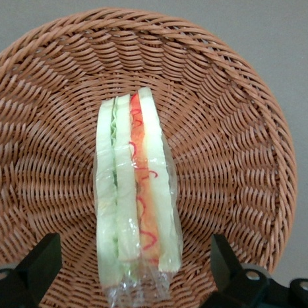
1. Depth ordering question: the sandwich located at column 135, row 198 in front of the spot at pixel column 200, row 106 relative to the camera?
Yes
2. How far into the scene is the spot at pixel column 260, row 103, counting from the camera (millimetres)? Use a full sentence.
The distance from the camera to the spot at pixel column 260, row 103 is 197 millimetres.
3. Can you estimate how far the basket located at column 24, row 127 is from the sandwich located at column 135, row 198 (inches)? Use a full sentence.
The 3D distance between the sandwich located at column 135, row 198 and the basket located at column 24, row 127 comes to 6.0 inches.
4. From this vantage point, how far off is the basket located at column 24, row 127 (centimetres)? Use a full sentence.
The range from the camera to the basket located at column 24, row 127 is 24.5 centimetres.
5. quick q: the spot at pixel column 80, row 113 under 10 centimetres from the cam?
No
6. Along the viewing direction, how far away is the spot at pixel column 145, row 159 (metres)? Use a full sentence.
Seen from the camera, the spot at pixel column 145, row 159 lies at a depth of 0.172 metres.
